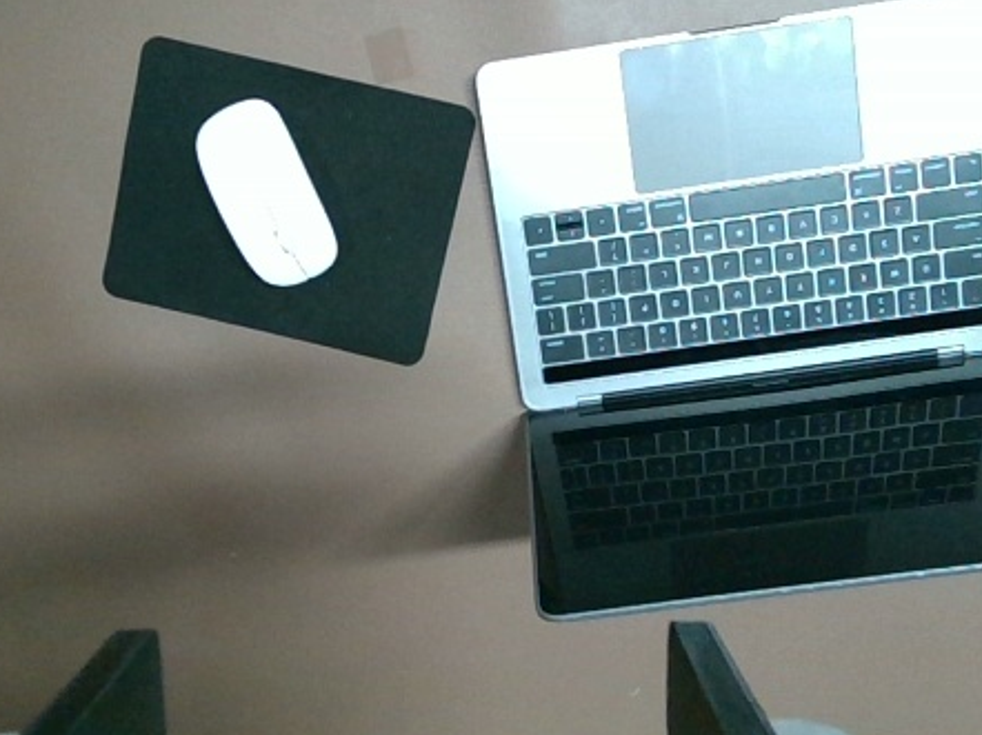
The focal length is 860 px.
Tell me how the hand must move, in its own frame, to be at the trackpad.
A) 174 mm left, 160 mm down, 349 mm forward
B) 174 mm left, 160 mm up, 349 mm forward
C) 174 mm right, 160 mm down, 349 mm forward
D) 174 mm right, 160 mm up, 349 mm forward
D

